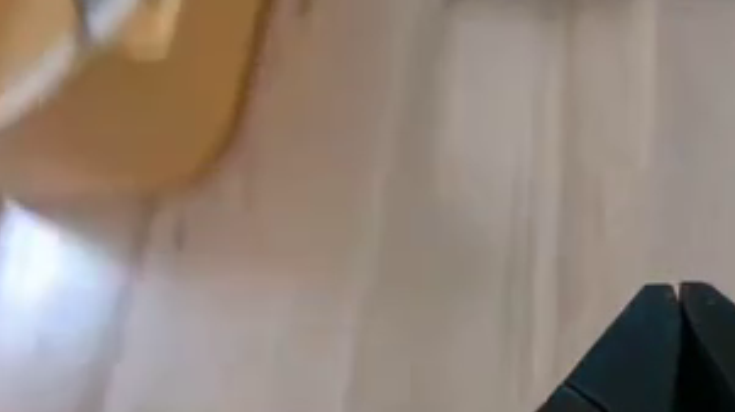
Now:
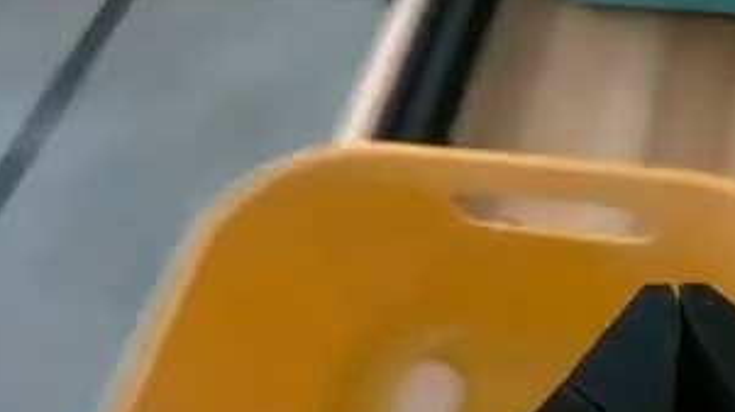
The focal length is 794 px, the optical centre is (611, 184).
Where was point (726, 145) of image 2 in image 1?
out of view
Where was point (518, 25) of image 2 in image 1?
out of view
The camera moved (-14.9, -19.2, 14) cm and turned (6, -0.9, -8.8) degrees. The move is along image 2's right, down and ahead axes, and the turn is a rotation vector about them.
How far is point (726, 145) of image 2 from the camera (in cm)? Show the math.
In image 1: out of view, so can't triangulate
Estimated depth ≈ 26.0 cm
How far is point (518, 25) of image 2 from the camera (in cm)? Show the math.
In image 1: out of view, so can't triangulate
Estimated depth ≈ 30.1 cm
